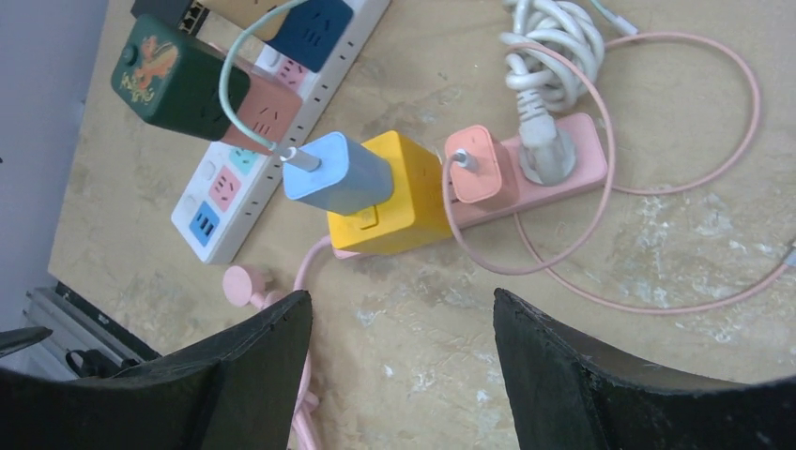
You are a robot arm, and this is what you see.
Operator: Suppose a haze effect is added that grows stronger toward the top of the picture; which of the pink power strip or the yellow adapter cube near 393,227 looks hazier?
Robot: The pink power strip.
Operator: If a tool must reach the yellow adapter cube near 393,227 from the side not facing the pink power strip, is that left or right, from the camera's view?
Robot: Left.
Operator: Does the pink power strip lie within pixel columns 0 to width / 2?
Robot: No.
